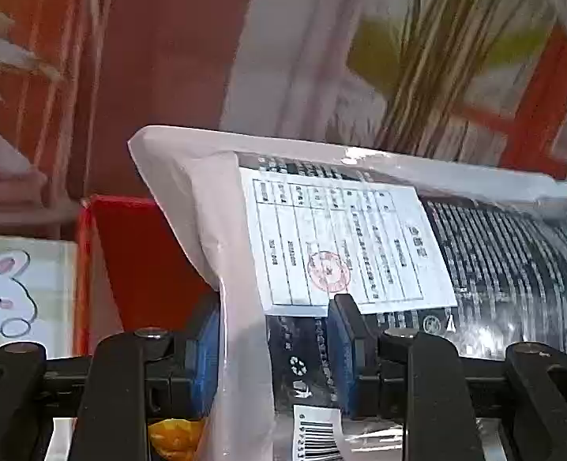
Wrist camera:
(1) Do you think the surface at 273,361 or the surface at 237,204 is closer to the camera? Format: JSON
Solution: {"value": "surface at 273,361"}
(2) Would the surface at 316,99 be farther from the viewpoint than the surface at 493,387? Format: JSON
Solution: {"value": true}
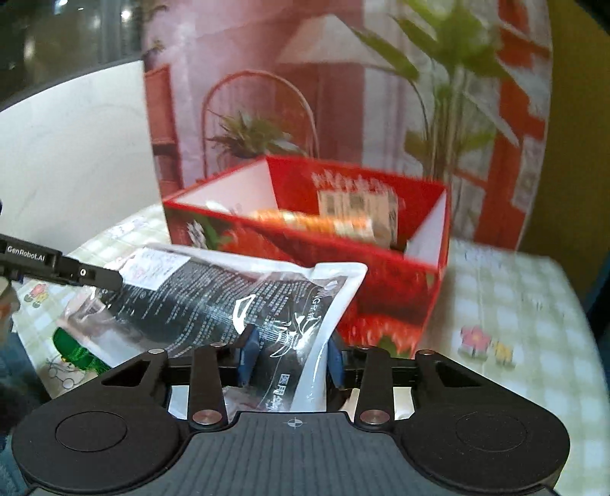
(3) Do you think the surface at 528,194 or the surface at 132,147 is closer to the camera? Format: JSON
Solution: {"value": "surface at 528,194"}
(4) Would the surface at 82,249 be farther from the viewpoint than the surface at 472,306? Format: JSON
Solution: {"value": true}
